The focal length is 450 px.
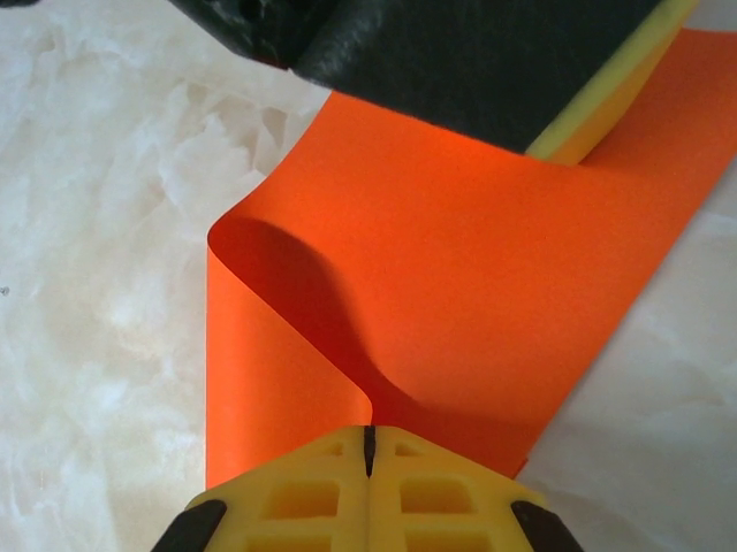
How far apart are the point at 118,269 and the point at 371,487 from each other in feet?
0.396

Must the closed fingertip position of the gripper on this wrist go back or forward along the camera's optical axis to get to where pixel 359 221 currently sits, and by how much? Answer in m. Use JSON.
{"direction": "forward", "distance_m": 0.022}

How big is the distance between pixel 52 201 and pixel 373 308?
13.9 cm

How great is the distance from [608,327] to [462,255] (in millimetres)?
34

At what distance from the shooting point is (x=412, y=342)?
4.06 inches

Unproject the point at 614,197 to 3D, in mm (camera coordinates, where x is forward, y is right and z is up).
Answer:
(99, 54, 18)

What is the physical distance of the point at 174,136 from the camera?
154mm

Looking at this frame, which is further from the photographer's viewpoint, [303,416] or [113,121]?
[113,121]

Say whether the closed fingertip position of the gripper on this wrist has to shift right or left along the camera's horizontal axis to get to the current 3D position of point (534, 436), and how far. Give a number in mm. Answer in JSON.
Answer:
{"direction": "right", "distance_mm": 34}

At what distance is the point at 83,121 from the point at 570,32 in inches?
7.05

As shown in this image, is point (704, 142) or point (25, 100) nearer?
point (704, 142)

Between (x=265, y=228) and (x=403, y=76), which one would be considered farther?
(x=265, y=228)

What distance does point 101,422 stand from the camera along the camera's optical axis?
5.35 inches

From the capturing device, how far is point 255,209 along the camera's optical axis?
0.408ft

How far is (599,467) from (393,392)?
44mm

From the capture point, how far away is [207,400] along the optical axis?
12.0 centimetres

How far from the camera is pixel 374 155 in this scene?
0.396ft

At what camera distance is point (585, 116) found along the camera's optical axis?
2.77 inches

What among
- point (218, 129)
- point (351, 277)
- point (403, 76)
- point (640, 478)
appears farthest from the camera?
point (218, 129)

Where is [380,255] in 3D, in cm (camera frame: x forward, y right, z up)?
(11.1, 0.3, 0.6)

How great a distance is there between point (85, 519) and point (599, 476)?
13.8 cm

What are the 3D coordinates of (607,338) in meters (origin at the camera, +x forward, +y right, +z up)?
(0.094, 0.050, -0.012)

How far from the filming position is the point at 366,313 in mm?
108

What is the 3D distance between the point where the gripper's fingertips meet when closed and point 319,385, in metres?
0.020

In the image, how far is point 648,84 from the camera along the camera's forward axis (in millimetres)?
101

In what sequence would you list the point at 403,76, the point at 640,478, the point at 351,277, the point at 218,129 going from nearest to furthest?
the point at 403,76, the point at 640,478, the point at 351,277, the point at 218,129

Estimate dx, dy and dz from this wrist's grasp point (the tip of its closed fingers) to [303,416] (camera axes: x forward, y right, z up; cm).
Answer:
(0.9, -1.5, 0.4)
